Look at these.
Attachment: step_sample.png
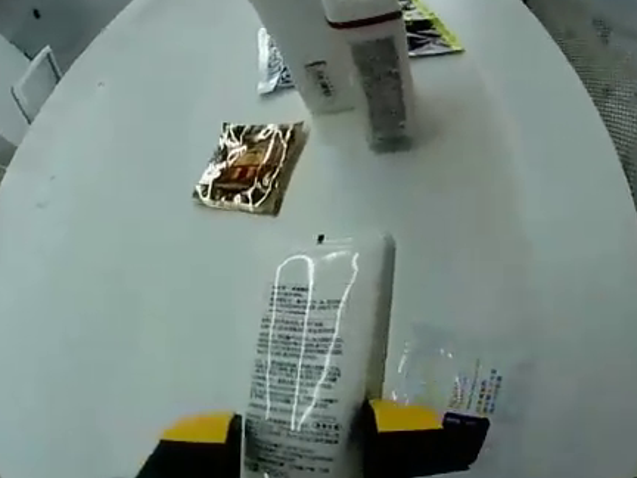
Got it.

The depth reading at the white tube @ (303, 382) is 10.8 centimeters.
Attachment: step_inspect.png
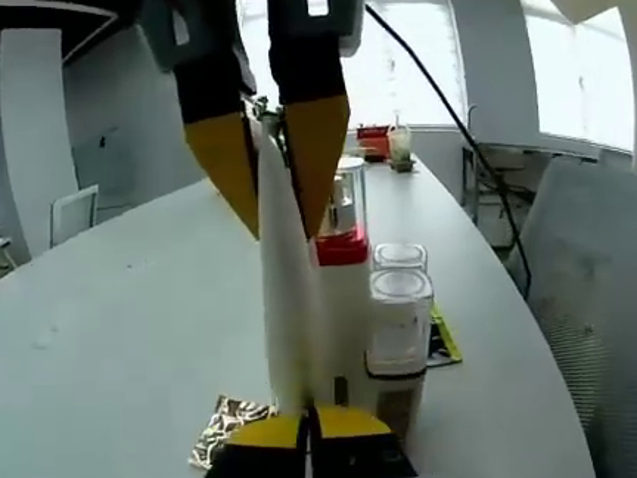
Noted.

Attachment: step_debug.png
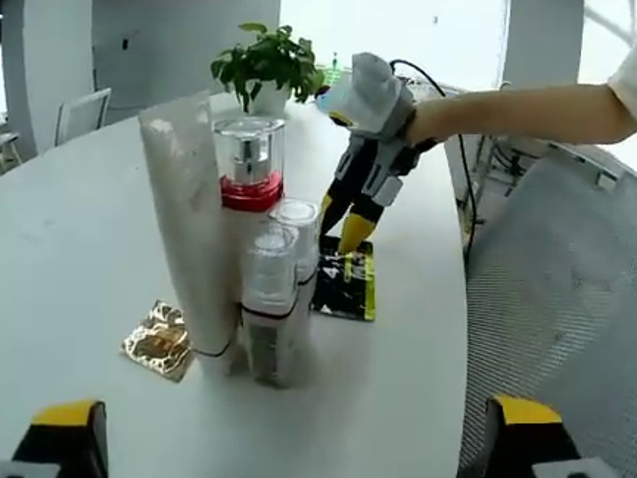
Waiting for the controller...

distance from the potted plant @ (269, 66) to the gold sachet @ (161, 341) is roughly 90.5 centimeters
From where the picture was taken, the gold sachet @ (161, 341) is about 22.2 centimeters away.
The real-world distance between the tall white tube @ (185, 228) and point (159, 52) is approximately 312.8 centimeters.
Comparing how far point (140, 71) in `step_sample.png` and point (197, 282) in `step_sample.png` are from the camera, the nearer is point (197, 282) in `step_sample.png`.
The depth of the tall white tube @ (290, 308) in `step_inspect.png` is 10.3 centimeters.
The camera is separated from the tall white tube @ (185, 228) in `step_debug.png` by 13.1 centimeters.
